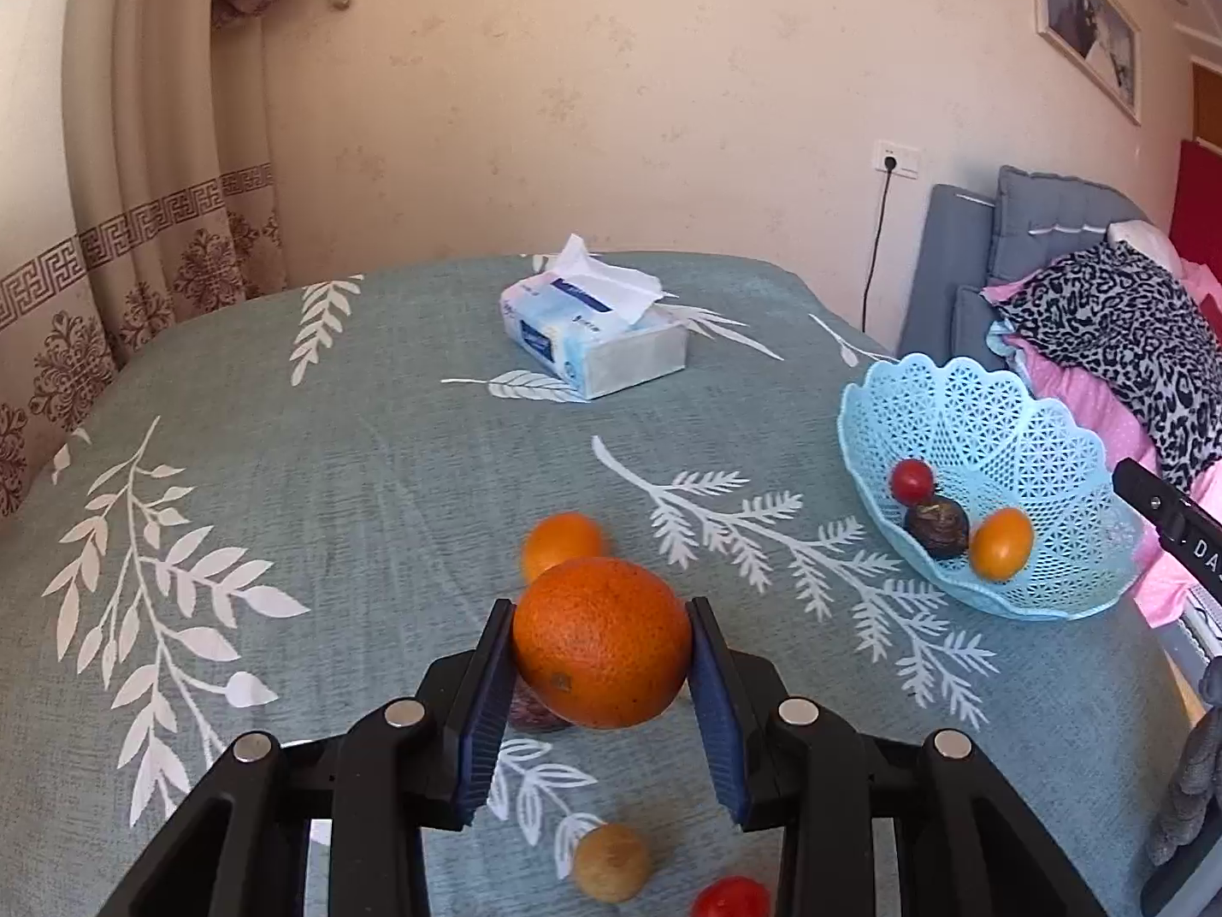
The orange at (601, 640) has a width of 3.7 cm.
In this image, the depth of the orange at (601, 640) is roughly 9.8 cm.
